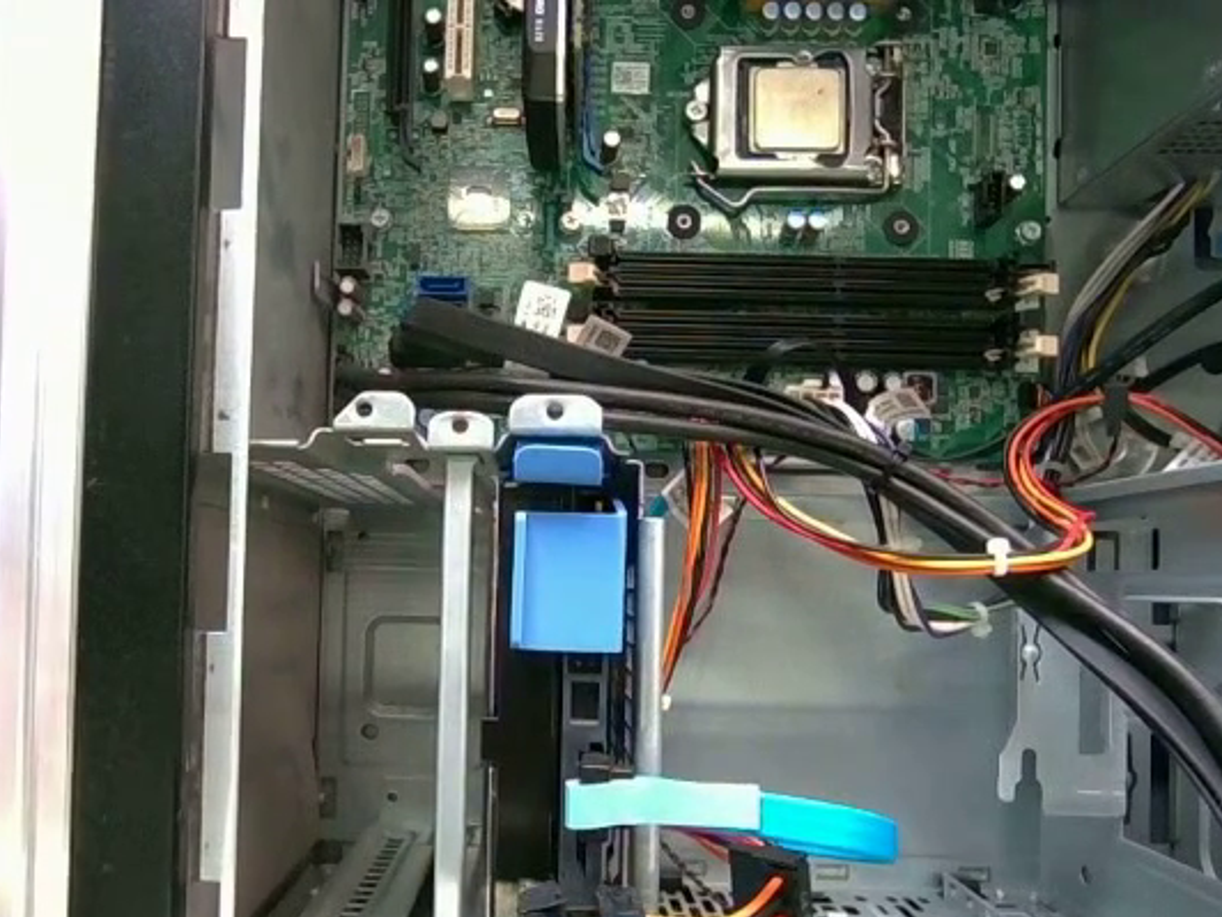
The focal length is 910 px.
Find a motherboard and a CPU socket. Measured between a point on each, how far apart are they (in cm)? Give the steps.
Motherboard: pixel (789, 194), depth ≈ 31.1 cm
CPU socket: pixel (789, 120), depth ≈ 30.8 cm
Gap in the image plane ≈ 2.4 cm
Depth gap = 31.1 - 30.8 = 0.3 cm
Total distance = √(gap in the image plane² + depth gap²) = √(2.4² + 0.3²) = 2.4 cm
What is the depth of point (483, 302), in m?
0.312
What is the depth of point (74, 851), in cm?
15.4
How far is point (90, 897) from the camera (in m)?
0.154
